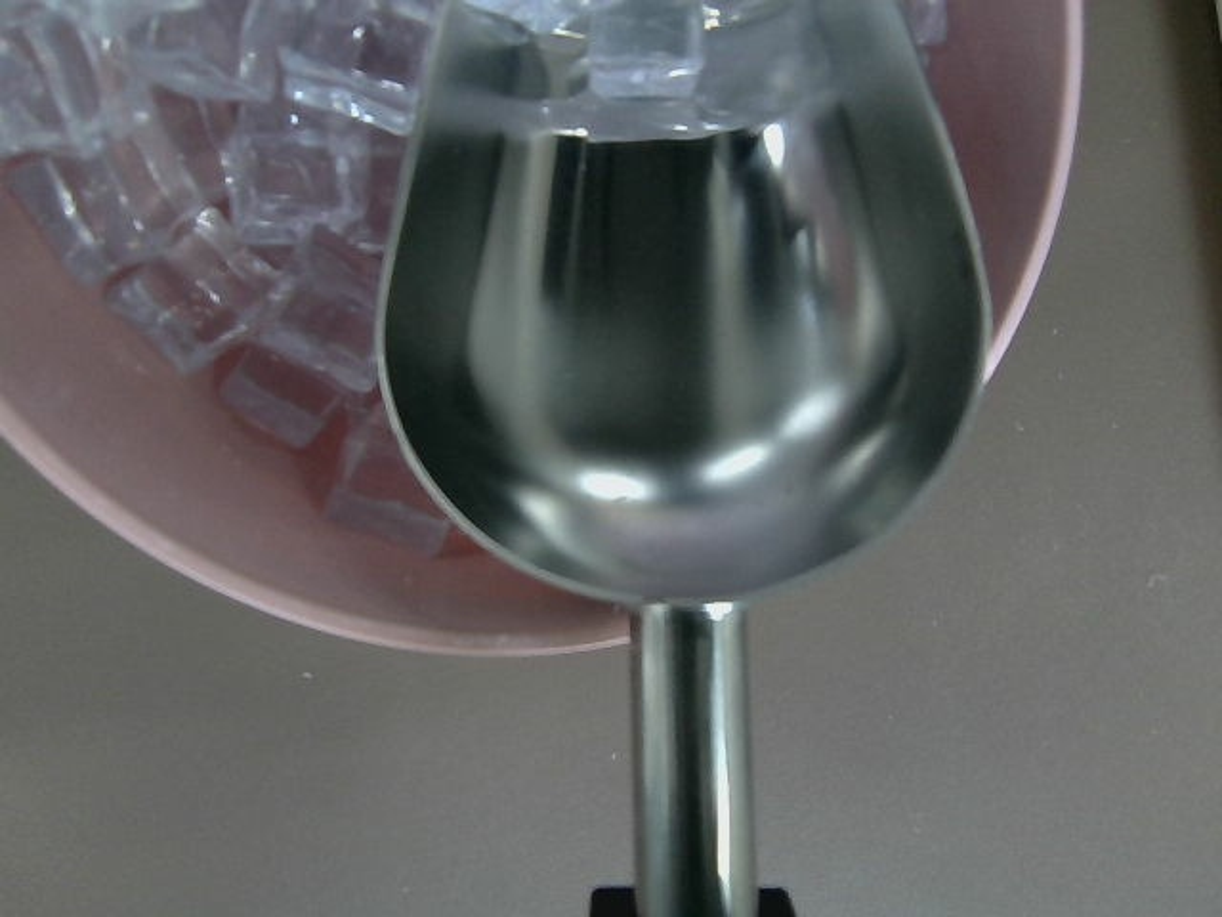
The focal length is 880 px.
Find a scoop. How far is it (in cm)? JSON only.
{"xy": [684, 342], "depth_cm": 15.0}
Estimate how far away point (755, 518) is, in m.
0.14
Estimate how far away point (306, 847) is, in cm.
23.0
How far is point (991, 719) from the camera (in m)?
0.26
